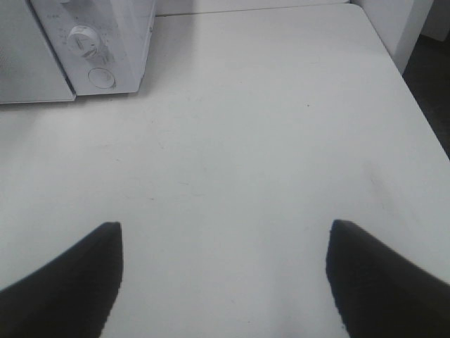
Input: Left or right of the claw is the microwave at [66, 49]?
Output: Left, judging by the image.
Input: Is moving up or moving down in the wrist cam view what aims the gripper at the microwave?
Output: Nudge it up.
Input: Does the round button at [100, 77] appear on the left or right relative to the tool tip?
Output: Left.
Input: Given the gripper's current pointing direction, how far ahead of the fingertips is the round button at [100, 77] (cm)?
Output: 41.0 centimetres forward.
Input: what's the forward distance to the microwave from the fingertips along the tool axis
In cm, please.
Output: Looks like 38.8 centimetres.
